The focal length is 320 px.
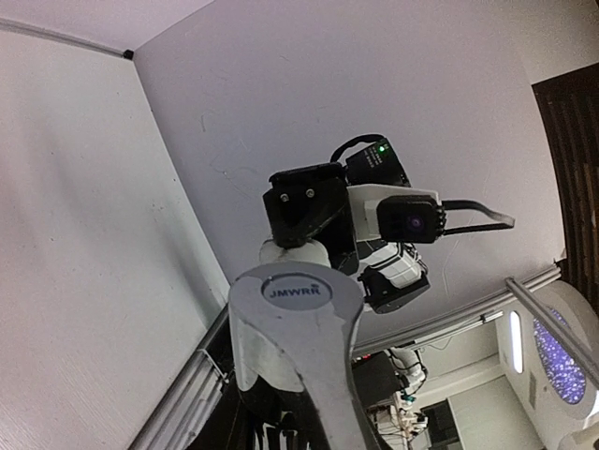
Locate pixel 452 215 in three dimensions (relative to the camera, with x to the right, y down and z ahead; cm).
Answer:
(41.0, -1.1, 74.2)

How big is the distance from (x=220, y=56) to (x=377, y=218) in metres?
0.687

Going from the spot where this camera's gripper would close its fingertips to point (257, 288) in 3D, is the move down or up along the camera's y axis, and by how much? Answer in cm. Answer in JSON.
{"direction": "up", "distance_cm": 3.6}

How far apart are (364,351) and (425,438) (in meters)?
5.290

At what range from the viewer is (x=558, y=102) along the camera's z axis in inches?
62.24

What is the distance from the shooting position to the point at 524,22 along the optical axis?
974mm

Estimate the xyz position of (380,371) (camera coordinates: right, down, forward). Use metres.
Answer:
(0.447, 0.764, 1.437)

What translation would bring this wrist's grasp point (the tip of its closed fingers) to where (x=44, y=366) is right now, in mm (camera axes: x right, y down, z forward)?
(-309, 131, 192)

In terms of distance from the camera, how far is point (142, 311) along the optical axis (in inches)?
19.81

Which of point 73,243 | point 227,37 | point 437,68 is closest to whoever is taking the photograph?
point 73,243

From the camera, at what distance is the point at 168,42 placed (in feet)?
2.440

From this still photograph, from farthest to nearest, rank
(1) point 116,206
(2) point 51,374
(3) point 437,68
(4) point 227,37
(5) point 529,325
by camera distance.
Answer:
(5) point 529,325, (4) point 227,37, (3) point 437,68, (1) point 116,206, (2) point 51,374

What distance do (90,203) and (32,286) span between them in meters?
0.194

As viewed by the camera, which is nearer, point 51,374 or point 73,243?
point 51,374

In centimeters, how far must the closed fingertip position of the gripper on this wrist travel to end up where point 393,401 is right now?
296.5

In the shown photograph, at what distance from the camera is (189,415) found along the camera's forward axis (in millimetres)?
474

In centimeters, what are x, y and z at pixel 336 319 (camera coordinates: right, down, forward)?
(0.9, 2.0, 6.2)

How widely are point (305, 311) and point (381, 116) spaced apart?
0.734 meters

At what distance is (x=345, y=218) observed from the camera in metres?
0.255

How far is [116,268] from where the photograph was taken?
19.08 inches

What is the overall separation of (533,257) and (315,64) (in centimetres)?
79.4

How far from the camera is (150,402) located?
16.64 inches

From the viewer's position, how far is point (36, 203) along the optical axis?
0.360 metres

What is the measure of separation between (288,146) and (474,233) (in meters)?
0.533

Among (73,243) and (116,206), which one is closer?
(73,243)

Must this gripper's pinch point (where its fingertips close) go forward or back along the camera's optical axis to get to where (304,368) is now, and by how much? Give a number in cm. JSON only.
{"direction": "back", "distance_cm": 4.2}

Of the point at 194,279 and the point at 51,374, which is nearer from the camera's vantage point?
the point at 51,374
